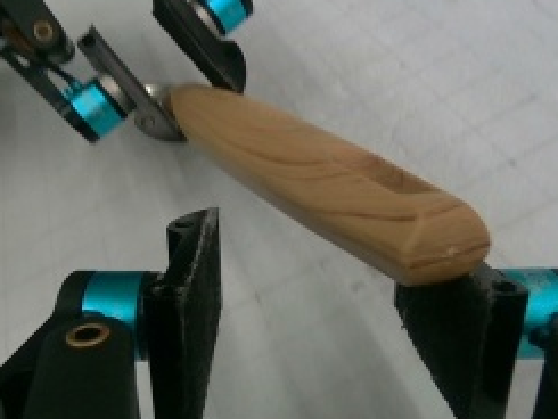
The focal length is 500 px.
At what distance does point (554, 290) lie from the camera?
77 millimetres

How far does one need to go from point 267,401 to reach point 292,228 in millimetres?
61

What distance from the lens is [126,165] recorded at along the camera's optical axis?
22.6 cm

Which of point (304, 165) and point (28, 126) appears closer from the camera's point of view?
point (304, 165)

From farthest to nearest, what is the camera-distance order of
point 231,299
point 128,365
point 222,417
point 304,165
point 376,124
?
point 376,124 > point 231,299 > point 222,417 > point 304,165 > point 128,365

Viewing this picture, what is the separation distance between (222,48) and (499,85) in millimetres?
106

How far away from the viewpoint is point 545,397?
70 mm

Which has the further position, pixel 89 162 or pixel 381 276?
pixel 89 162

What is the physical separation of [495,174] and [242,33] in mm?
155

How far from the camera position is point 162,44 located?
0.919ft

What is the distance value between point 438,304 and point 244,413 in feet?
0.264

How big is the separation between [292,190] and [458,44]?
0.150m

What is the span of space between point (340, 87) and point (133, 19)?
0.167 m

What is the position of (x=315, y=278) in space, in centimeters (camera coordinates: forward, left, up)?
(16.1, -1.2, -2.3)

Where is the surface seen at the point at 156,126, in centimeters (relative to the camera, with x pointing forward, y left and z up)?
(15.1, 3.8, 2.5)

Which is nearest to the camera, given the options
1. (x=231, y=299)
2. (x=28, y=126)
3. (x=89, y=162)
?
(x=231, y=299)

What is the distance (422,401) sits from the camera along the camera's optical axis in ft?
0.425

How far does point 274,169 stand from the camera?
0.096 meters

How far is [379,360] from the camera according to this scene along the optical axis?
0.457 feet

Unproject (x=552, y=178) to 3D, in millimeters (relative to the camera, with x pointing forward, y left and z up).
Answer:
(158, -85, 9)

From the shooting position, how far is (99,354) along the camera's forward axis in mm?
63

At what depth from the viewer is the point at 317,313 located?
154mm

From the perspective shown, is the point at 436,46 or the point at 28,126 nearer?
the point at 436,46
